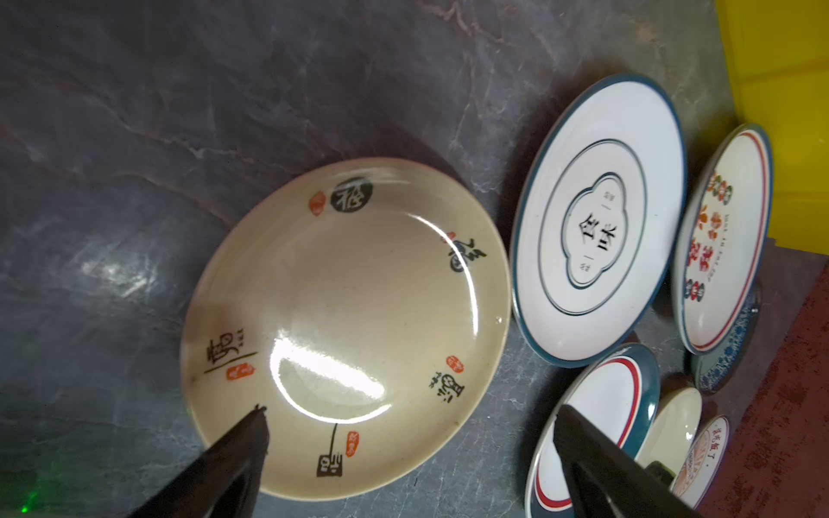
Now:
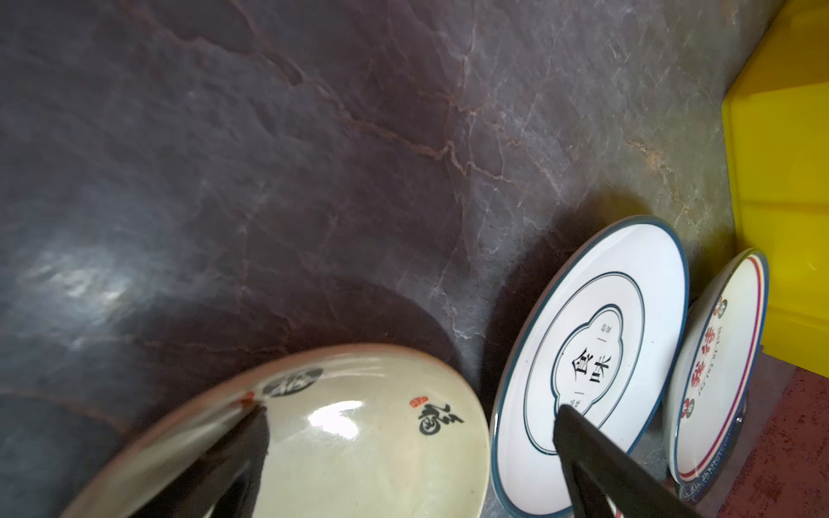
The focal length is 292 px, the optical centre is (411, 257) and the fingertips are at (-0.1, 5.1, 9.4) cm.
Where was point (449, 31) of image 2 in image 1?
out of view
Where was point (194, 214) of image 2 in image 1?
[268, 54]
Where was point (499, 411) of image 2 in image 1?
[515, 263]
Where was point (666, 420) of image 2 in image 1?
[673, 294]
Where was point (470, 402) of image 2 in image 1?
[491, 233]
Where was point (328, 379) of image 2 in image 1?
[376, 200]
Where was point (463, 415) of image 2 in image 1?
[486, 249]
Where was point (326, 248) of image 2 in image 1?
[365, 94]
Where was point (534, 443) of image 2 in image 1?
[553, 302]
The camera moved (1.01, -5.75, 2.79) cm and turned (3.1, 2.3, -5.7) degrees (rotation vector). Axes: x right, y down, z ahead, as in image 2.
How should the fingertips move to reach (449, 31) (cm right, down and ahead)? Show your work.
In image 1: out of view, so can't triangulate
Estimated depth: about 10.3 cm
Right of the camera: about 1.3 cm
Down from the camera: about -7.5 cm
Offset = (right, down, depth) - fingertips = (1.3, -7.5, 10.3) - (-0.1, 5.1, 9.4) = (1.4, -12.6, 0.9) cm
Would the fingertips close on that exact spot? no
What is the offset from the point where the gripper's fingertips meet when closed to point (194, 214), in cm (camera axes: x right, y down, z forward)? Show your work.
In image 1: (268, 54)
Lens distortion: small, but non-square pixels can throw off triangulation
Estimated depth: about 8.0 cm
Right of the camera = (x - centre x) * depth / focal length = (194 - 411) * 8.0 / 292 = -5.9 cm
Down from the camera = (y - centre y) * depth / focal length = (214 - 257) * 8.0 / 292 = -1.2 cm
Offset = (right, down, depth) - fingertips = (-5.9, -1.2, 8.0) - (-0.1, 5.1, 9.4) = (-5.8, -6.3, -1.4) cm
Would the fingertips close on that exact spot? no
